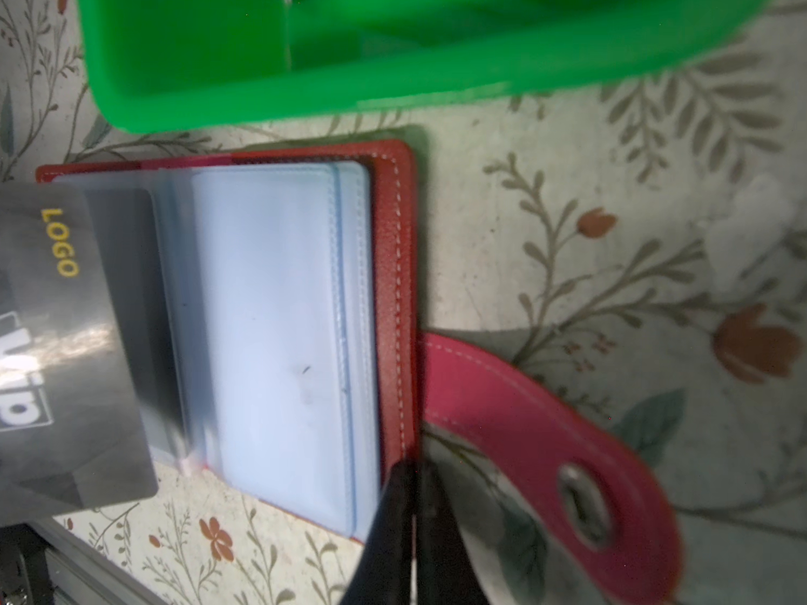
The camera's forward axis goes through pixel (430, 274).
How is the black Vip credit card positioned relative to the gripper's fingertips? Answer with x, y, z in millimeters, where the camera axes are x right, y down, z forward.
[-99, -28, -2]
